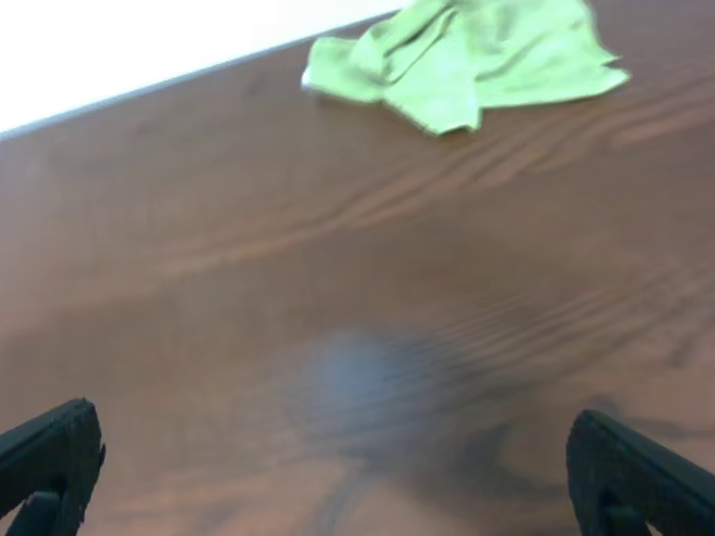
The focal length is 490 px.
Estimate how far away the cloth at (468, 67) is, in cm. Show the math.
Physical span: about 28.6 cm
Edges: (309, 67), (611, 67)
Apparent span = 611 - 309 = 302 px
Distance = focal length * physical span / apparent span = 490 * 28.6 / 302 = 46.4 cm
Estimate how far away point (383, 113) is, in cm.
47.6
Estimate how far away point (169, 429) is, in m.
0.306
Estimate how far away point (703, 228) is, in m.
0.320
